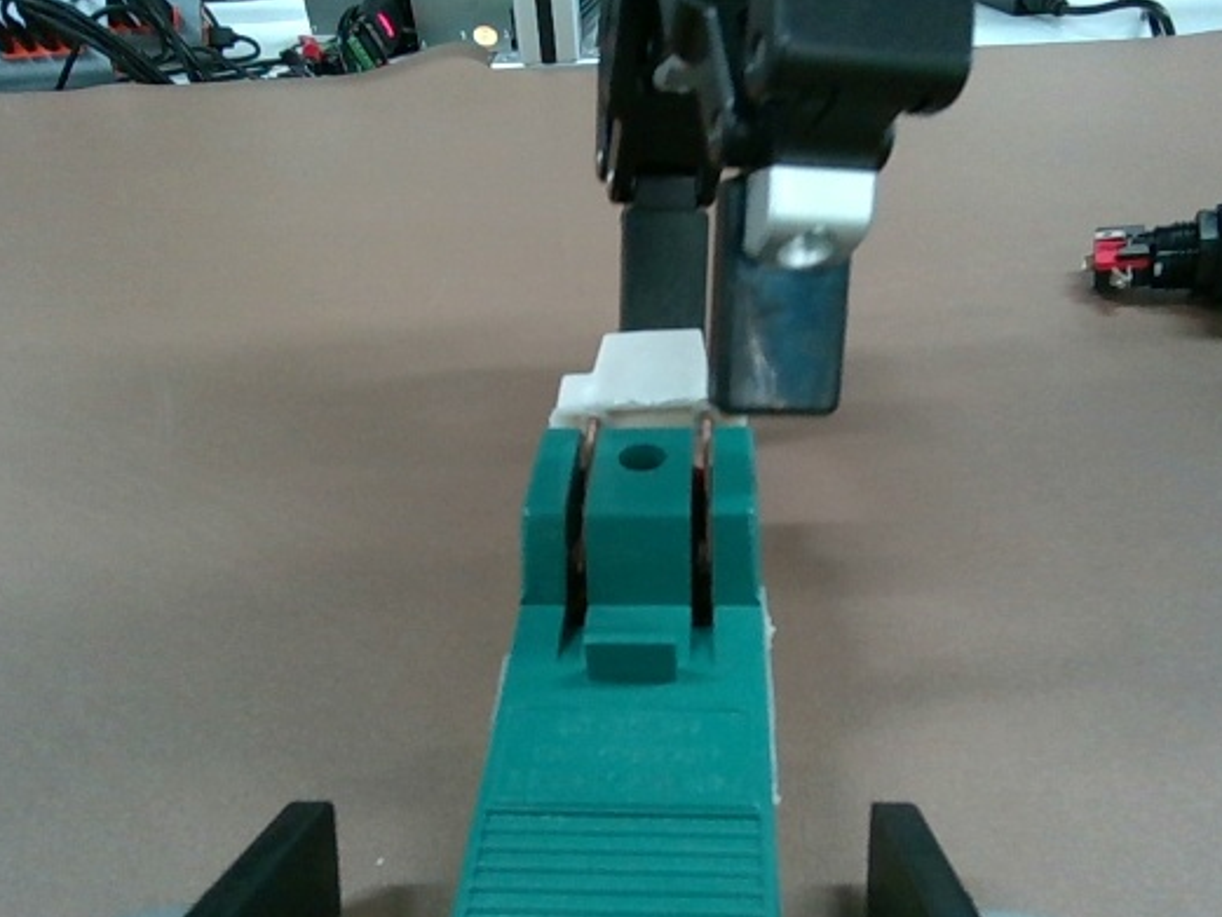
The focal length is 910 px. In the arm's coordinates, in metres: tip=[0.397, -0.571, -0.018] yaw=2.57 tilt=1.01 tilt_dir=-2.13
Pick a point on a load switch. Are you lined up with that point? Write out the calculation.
Load switch: at (632, 742)
Where the gripper would land if lowered vertically: (602, 857)
Error right in the image ≈ 0.008 m
Error up in the image ≈ -0.007 m (measured in the arm's xy plane; from this camera angle, the point appears above the landing spot)
Image right, in the arm's axes = (cos(yaw), sin(yaw)) = (cos(2.57), sin(2.57)) = (-0.841, 0.541)
Image up, in the arm's axes = (-sin(yaw), cos(yaw)) = (-0.541, -0.841)
Move = error right × image right + error up × image up = 0.008 × (-0.841, 0.541) + (-0.007) × (-0.541, -0.841) = (-0.003, 0.010) m
Goal = tip + move = (0.397, -0.571) + (-0.003, 0.010) = (0.394, -0.561) m
Length of the move = √((-0.003)² + 0.010²) = 0.010 m
Lined up (within 0.02 m)? 0.010 < 0.02, so yes
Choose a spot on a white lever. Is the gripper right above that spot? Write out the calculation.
White lever: at (648, 369)
Where the gripper would land if lowered vertically: (602, 857)
Error right in the image ≈ 0.011 m
Error up in the image ≈ 0.074 m
Image right, in the arm's axes = (cos(yaw), sin(yaw)) = (cos(2.57), sin(2.57)) = (-0.841, 0.541)
Image up, in the arm's axes = (-sin(yaw), cos(yaw)) = (-0.541, -0.841)
Move = error right × image right + error up × image up = 0.011 × (-0.841, 0.541) + 0.074 × (-0.541, -0.841) = (-0.049, -0.056) m
Goal = tip + move = (0.397, -0.571) + (-0.049, -0.056) = (0.348, -0.627) m
Length of the move = √((-0.049)² + (-0.056)²) = 0.074 m
Lined up (within 0.02 m)? 0.074 ≥ 0.02, so no
